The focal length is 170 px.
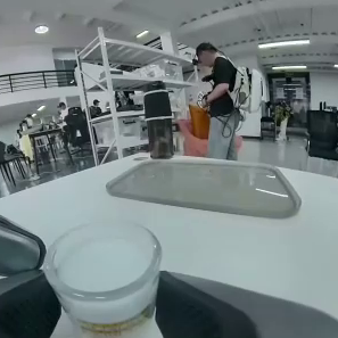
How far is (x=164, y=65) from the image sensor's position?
8.086 feet

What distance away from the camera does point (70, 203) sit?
305 millimetres

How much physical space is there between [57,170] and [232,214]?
331.0 centimetres

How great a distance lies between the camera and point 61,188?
0.391 metres

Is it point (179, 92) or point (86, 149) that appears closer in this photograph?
point (179, 92)

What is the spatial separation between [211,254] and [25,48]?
9142mm

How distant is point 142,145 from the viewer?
2.409 metres

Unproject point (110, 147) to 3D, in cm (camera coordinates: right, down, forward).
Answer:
(-70.0, -28.0, 204.5)

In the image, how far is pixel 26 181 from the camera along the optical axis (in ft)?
7.082

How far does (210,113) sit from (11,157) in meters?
2.789

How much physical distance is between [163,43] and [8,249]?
166.70 inches

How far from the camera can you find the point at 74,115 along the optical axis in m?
3.353

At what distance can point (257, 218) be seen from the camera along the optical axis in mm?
248

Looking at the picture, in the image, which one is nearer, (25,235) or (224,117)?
(25,235)

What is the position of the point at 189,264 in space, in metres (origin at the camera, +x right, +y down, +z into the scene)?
(0.026, 0.098, 0.169)

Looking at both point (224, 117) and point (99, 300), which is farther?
point (224, 117)

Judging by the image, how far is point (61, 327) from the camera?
0.086 m

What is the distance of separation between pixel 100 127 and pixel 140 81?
833 mm

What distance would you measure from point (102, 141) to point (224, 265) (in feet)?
7.923

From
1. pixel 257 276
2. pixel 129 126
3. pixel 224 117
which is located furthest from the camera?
pixel 129 126

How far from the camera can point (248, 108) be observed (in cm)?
176.7

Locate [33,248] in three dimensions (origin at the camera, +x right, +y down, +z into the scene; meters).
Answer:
(-0.076, 0.046, 0.072)

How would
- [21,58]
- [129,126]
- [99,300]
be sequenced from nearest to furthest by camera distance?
[99,300] < [129,126] < [21,58]
